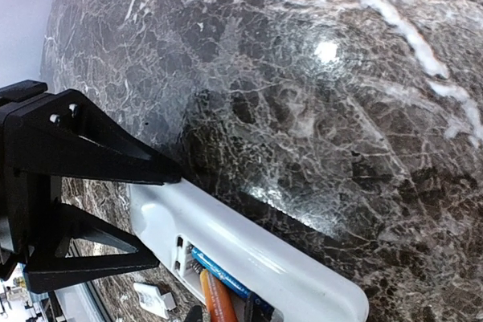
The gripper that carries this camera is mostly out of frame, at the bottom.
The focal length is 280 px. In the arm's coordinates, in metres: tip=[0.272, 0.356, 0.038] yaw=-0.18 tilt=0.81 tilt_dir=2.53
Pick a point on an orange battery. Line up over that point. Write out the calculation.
Orange battery: at (221, 320)
Where the gripper would land: (223, 316)
Offset right in the picture ≈ 0.002 m
Offset up in the picture ≈ 0.000 m
Picture right, in the arm's axes = (cos(yaw), sin(yaw)) = (cos(-0.18), sin(-0.18)) = (0.984, -0.179)
Picture up, in the arm's axes = (-sin(yaw), cos(yaw)) = (0.179, 0.984)
Move = offset right × picture right + offset up × picture up = 0.002 × (0.984, -0.179) + 0.000 × (0.179, 0.984) = (0.002, 0.000) m
Goal = tip + move = (0.272, 0.356) + (0.002, 0.000) = (0.274, 0.356) m
Length of the move = √(0.002² + 0.000²) = 0.002 m
Lined up before the move (within 0.02 m)? 0.002 < 0.02, so yes
